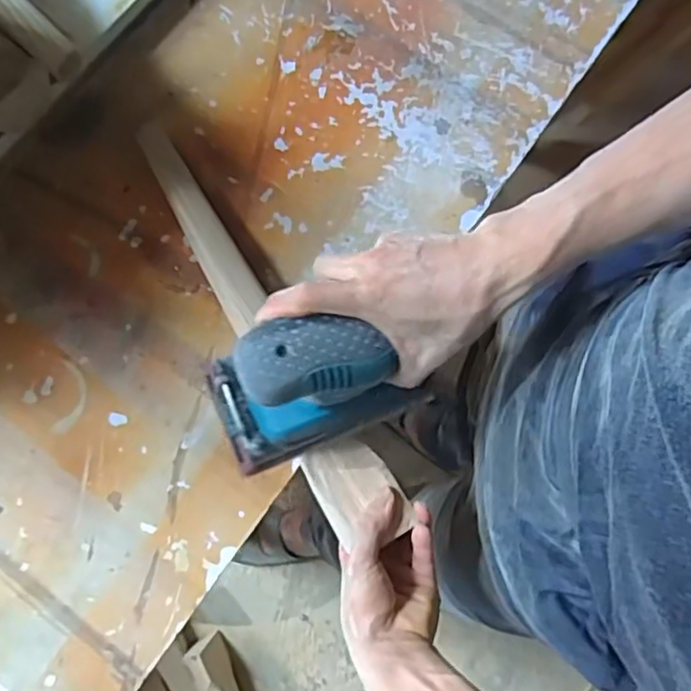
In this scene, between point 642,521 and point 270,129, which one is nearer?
point 642,521

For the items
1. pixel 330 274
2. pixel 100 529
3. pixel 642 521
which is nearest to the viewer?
pixel 642 521

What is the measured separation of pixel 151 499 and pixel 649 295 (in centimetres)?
45.5

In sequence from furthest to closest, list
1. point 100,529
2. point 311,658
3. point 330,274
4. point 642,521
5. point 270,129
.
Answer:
point 311,658, point 270,129, point 100,529, point 330,274, point 642,521

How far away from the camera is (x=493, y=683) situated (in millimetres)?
1337

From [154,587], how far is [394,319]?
1.177 ft

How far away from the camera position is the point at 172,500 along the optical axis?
1.967 ft

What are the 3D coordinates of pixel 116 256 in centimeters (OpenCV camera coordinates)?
(-23.9, -9.3, 62.6)

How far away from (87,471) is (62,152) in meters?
0.34

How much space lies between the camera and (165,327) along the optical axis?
0.62 meters

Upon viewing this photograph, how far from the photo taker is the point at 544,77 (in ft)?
2.22

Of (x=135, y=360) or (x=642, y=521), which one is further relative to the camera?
(x=135, y=360)

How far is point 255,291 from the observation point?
57.6cm

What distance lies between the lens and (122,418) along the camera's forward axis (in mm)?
605

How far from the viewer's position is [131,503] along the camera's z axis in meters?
0.60

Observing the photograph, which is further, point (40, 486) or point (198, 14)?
point (198, 14)

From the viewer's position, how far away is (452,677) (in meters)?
0.47

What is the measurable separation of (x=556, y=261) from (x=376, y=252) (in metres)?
0.11

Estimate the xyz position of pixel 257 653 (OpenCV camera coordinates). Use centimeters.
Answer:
(-17.8, 59.3, 129.7)

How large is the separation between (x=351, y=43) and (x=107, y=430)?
0.49 metres

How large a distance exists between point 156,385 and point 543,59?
0.54 m

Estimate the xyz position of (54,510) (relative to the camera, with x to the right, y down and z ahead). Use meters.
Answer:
(-0.274, 0.152, 0.590)

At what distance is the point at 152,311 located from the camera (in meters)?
0.62
